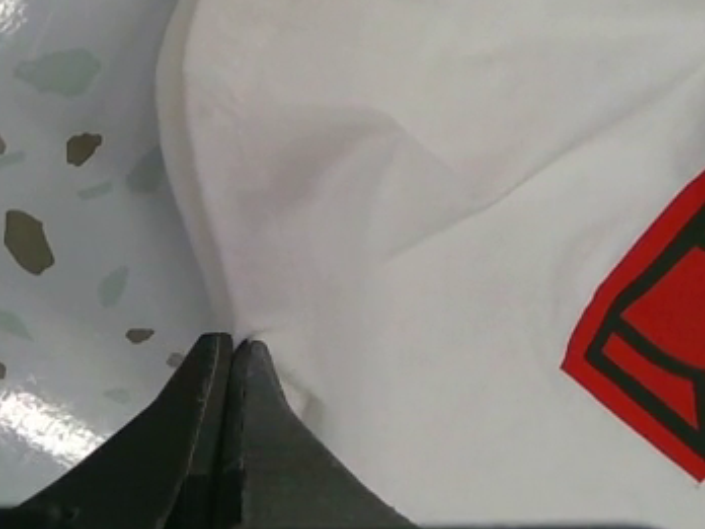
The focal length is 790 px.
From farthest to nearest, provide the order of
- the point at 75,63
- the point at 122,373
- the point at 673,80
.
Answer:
the point at 673,80 → the point at 122,373 → the point at 75,63

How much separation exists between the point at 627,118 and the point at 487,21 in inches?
2.73

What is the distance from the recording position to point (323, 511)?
7.5 cm

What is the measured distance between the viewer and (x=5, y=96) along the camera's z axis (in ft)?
0.73

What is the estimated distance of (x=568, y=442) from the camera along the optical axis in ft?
1.04

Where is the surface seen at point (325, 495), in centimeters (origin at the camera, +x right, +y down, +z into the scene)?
(-0.3, 2.3, 7.9)

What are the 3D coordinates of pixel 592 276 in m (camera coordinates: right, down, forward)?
(0.089, 0.004, 0.307)

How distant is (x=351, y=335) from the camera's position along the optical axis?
0.777 feet

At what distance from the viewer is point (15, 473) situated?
243 mm

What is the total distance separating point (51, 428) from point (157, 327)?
0.05m

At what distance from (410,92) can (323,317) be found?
0.08 meters

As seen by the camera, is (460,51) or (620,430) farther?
(620,430)

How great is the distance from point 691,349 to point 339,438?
0.546 ft

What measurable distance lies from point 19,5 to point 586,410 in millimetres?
250

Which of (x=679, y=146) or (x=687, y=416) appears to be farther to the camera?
(x=687, y=416)

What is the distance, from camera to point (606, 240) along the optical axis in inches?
12.05

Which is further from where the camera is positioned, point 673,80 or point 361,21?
point 673,80

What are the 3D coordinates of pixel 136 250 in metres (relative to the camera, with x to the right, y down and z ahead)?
(-0.069, -0.005, 0.248)

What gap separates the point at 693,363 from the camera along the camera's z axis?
0.34 m

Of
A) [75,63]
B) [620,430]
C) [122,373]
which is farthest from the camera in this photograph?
[620,430]

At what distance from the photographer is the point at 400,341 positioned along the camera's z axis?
25.3 centimetres

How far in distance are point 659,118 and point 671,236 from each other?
48 millimetres

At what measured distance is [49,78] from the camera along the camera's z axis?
228 mm
